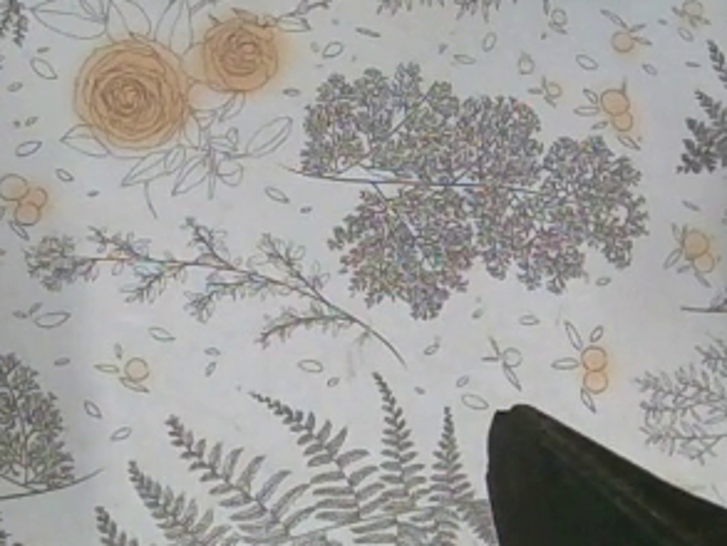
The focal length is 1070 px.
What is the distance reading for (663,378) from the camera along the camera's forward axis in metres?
0.403

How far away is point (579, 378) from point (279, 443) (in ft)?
0.366

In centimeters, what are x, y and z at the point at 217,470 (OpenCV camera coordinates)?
(-4.9, 6.5, 34.7)

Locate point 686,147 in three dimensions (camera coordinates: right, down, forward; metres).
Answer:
(0.118, -0.046, 0.420)

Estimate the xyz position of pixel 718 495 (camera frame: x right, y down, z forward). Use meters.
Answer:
(0.125, 0.080, 0.403)

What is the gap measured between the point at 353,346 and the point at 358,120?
0.080 metres

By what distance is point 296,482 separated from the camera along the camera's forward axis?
35.4 centimetres

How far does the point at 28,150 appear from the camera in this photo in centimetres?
34.2

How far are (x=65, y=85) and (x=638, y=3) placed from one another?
0.717ft

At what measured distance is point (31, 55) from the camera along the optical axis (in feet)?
1.138

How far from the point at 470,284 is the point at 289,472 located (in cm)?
9.3

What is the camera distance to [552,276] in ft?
1.296

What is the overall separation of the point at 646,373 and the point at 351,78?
150 mm

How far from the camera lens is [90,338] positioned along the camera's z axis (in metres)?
0.340

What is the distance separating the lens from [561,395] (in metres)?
0.389

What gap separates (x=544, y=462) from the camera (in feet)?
0.429

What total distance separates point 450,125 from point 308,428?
120 mm

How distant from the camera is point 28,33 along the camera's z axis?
348 mm
